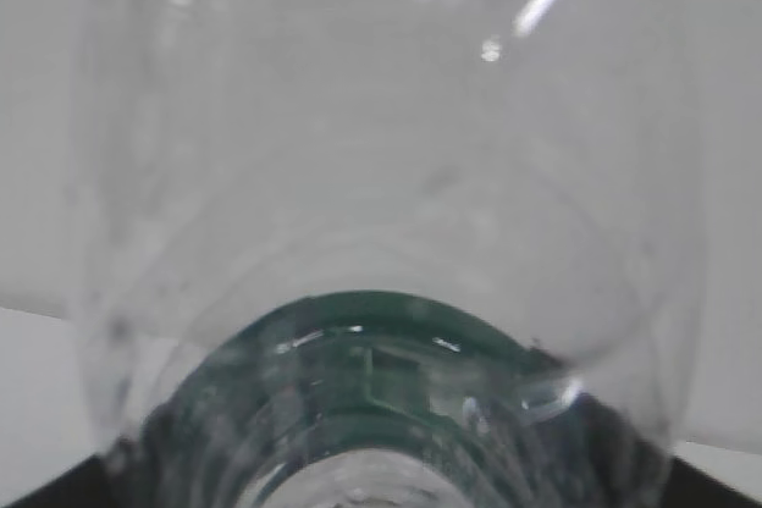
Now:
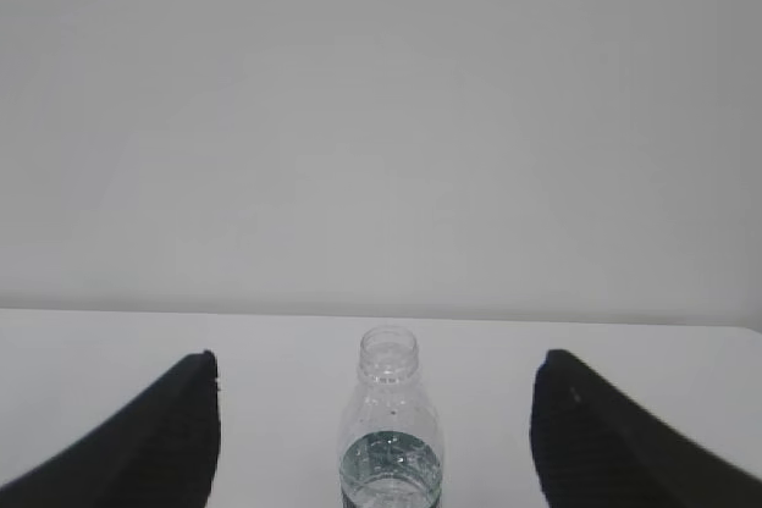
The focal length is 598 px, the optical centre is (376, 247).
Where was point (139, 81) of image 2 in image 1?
[139, 13]
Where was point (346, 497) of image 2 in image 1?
out of view
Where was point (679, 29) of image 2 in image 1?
out of view
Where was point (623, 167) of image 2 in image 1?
[692, 234]
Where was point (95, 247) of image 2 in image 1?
[24, 218]
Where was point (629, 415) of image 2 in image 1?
on the gripper
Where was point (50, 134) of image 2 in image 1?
[6, 59]
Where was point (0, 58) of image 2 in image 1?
out of view
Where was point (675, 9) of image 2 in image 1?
out of view
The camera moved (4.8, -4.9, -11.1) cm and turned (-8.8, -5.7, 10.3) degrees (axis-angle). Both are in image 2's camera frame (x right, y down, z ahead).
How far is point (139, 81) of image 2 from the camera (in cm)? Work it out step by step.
Same point in image 1: (139, 13)
Lens distortion: small
Without the rotation = (139, 13) rotated by (8.8, 5.7, -10.3) degrees = (145, -45)
Shift in y = -45 - 81 = -126 px
Pixels from centre = -45 - 247 = -292 px
Depth = (focal length * move down - pixels from centre * move ahead) / shift = (598 * (-4.9) - (-292) * (-11.1)) / (-126) = (-2930.2 - 3241.2) / (-126) = -6171.4 / (-126) = 49.0 cm
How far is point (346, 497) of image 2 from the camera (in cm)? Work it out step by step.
Same point in image 1: out of view, so can't triangulate
Depth by eye ≈ 32.9 cm
